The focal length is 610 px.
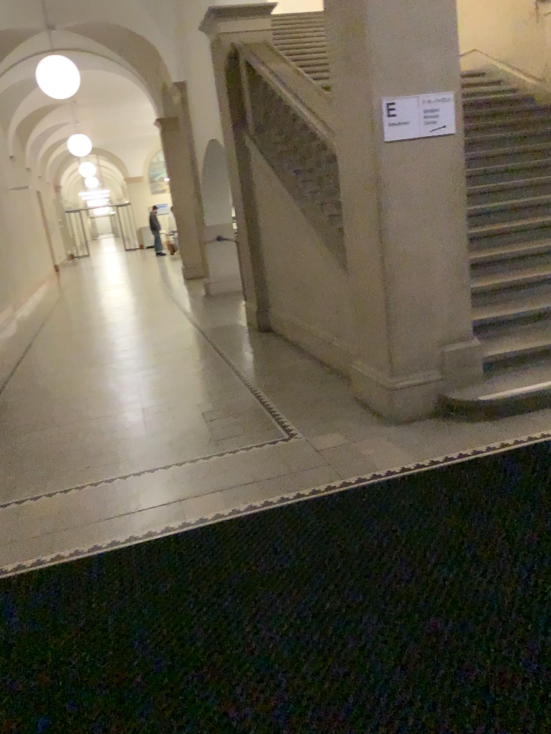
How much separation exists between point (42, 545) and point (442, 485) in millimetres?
1875

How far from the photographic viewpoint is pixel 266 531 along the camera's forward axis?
2.68 meters

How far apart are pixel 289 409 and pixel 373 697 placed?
252 cm

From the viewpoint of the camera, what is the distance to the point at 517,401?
11.9 feet

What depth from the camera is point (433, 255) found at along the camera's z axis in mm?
3482

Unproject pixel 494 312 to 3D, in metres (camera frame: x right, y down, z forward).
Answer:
(1.50, -0.37, 4.18)

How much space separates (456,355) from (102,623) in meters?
2.47

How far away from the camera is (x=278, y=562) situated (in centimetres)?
243

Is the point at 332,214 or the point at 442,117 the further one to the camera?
the point at 332,214

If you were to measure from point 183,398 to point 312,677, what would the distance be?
306cm

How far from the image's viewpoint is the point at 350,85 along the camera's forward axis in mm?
3256

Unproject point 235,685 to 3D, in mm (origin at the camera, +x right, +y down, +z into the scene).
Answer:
(-122, 959, 1844)

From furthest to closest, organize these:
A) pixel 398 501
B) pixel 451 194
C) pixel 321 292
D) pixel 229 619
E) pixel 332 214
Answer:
pixel 321 292, pixel 332 214, pixel 451 194, pixel 398 501, pixel 229 619

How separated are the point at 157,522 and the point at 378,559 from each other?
1079 mm

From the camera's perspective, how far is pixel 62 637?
2.17 m

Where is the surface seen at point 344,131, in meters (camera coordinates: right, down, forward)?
(0.38, -1.31, 3.36)

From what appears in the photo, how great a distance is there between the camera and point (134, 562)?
2.57 meters

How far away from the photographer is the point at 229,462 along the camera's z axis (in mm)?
3454

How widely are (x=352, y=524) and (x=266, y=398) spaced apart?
1.90 meters

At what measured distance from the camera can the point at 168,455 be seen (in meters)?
3.66

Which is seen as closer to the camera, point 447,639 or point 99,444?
point 447,639

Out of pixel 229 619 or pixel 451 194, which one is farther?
pixel 451 194

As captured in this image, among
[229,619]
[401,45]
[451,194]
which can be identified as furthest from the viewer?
[451,194]
